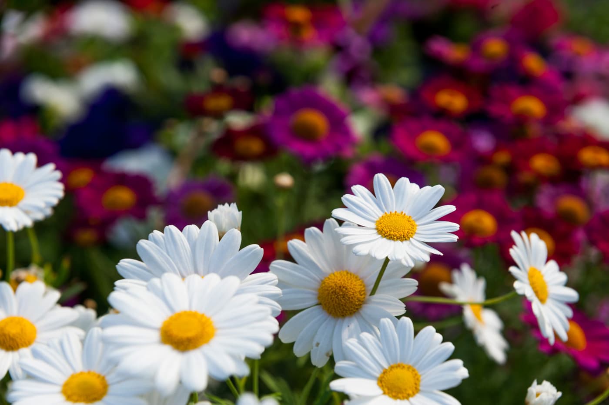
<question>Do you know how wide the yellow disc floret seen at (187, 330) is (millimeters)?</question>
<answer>12mm</answer>
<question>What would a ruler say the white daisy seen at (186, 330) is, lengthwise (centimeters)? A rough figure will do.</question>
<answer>4cm</answer>
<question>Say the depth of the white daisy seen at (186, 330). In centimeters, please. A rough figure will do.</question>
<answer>19cm</answer>
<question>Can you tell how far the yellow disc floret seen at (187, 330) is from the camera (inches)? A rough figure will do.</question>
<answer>8in</answer>
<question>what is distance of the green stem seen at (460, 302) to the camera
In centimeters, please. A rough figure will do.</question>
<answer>23cm</answer>
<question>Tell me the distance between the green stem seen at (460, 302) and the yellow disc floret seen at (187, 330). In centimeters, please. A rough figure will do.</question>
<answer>7cm</answer>
